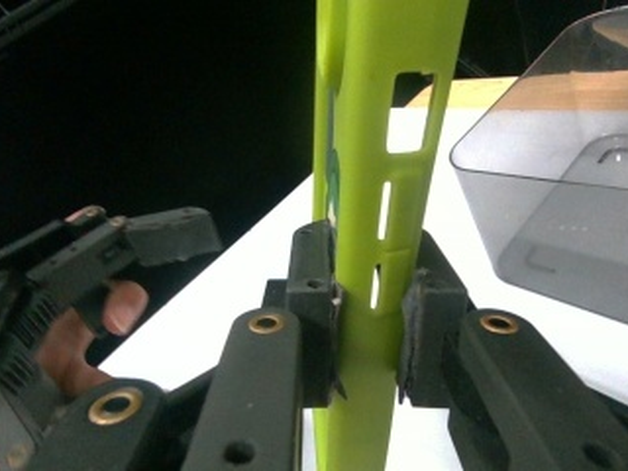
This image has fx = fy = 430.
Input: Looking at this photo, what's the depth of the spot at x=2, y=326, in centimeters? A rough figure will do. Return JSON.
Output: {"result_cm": 16}
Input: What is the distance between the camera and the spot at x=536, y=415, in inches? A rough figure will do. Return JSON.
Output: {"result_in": 2}
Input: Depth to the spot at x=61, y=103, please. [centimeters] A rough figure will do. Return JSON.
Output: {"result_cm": 79}
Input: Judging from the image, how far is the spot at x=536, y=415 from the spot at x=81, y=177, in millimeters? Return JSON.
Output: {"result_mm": 923}
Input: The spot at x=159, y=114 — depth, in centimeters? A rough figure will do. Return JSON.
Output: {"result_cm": 89}
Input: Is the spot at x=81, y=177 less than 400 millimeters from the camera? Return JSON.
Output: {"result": false}
